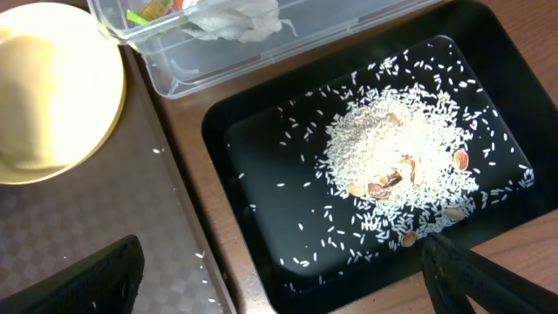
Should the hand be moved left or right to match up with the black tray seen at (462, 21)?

right

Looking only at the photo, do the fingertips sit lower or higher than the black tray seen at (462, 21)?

lower

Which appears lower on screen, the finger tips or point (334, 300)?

point (334, 300)

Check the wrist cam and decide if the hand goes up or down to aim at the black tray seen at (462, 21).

up

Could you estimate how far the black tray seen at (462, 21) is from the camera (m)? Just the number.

0.258

